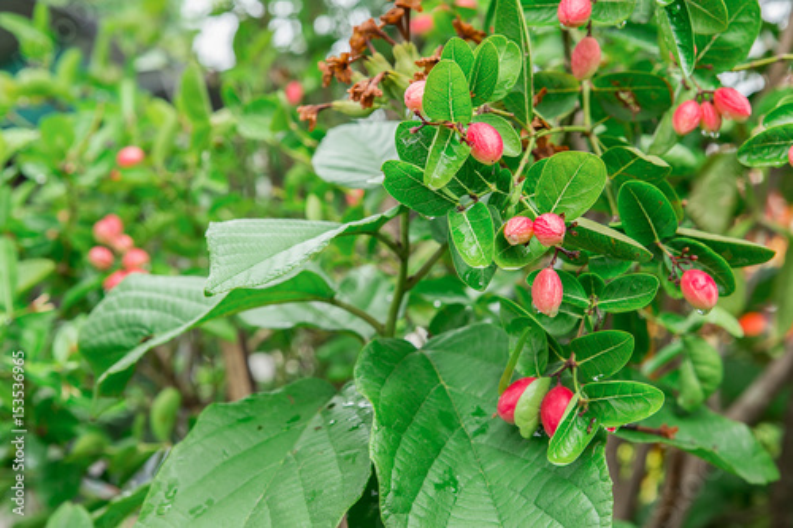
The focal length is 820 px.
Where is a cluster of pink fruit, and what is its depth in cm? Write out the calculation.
Location: (711, 111)
Edges: (673, 122), (747, 100)
Size in pixels = sqrt((747 - 673)^2 + (122 - 100)^2) = 77 px
Physical size ≈ 2.8 cm
Depth = focal length * physical size / size in pixels = 820 * 2.8 / 77 = 29.8 cm
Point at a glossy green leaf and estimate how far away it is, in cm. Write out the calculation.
Location: (467, 443)
Edges: (359, 360), (603, 525)
Size in pixels = sqrt((603 - 359)^2 + (525 - 360)^2) = 295 px
Physical size ≈ 10.1 cm
Depth = focal length * physical size / size in pixels = 820 * 10.1 / 295 = 28.1 cm
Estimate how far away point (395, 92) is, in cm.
30.5
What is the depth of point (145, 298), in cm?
37.0
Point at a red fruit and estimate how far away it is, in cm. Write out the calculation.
Location: (554, 408)
Edges: (546, 433), (562, 386)
Size in pixels = sqrt((562 - 546)^2 + (433 - 386)^2) = 50 px
Physical size ≈ 1.6 cm
Depth = focal length * physical size / size in pixels = 820 * 1.6 / 50 = 26.2 cm
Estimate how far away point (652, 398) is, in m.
0.251
